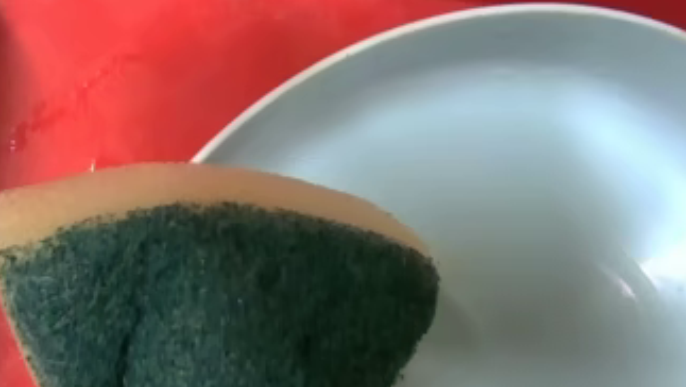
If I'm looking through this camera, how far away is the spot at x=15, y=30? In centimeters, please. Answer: 12.5 cm
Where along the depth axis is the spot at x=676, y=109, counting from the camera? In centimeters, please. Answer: 15.8 cm
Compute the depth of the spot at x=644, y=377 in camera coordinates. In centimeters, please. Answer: 17.1 cm
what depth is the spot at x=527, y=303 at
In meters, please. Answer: 0.161 m
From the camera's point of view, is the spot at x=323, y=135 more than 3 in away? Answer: yes
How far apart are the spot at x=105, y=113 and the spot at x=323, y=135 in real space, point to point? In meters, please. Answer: 0.044 m
